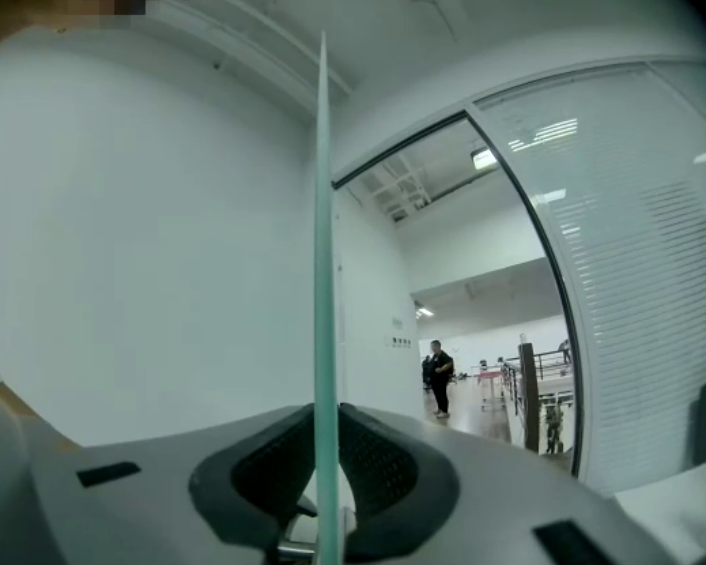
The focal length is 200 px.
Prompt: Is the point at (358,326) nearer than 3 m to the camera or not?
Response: yes

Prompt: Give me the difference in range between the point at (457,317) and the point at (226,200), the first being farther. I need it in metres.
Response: approximately 3.036 m

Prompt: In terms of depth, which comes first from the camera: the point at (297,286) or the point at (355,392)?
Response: the point at (297,286)

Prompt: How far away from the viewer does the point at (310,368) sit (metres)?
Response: approximately 1.060 m

